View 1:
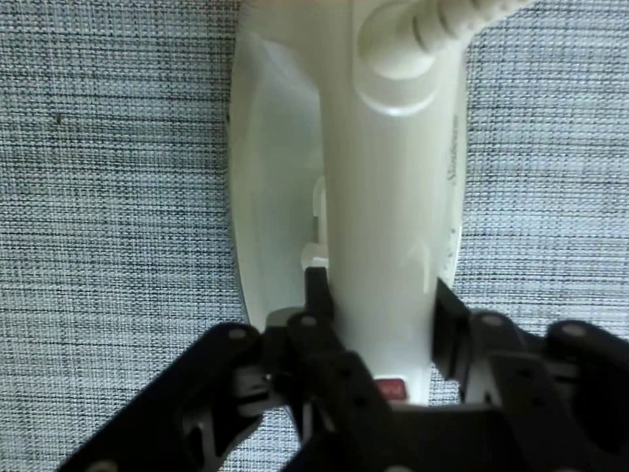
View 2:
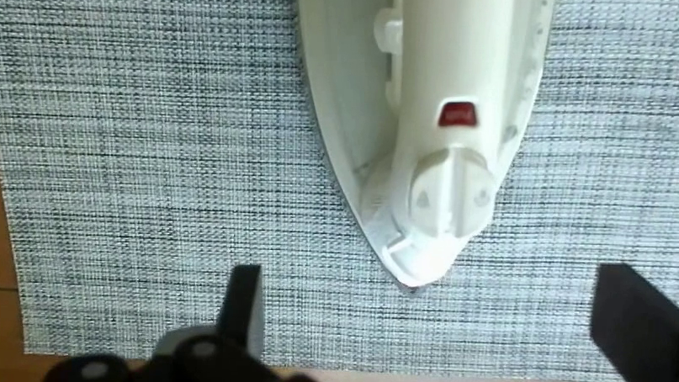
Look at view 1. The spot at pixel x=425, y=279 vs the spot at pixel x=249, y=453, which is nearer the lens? Of the two, the spot at pixel x=425, y=279 and the spot at pixel x=249, y=453, the one nearest the camera is the spot at pixel x=425, y=279.
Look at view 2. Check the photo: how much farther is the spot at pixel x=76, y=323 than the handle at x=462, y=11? Seen from the camera, the spot at pixel x=76, y=323 lies further off than the handle at x=462, y=11 by about 0.181m.
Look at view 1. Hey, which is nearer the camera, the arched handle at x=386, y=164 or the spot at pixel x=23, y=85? In the depth comparison of the arched handle at x=386, y=164 and the spot at pixel x=23, y=85, the closer one is the arched handle at x=386, y=164.
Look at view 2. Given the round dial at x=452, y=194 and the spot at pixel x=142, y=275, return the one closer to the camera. Comparing the round dial at x=452, y=194 and the spot at pixel x=142, y=275, the smaller distance from the camera belongs to the round dial at x=452, y=194.
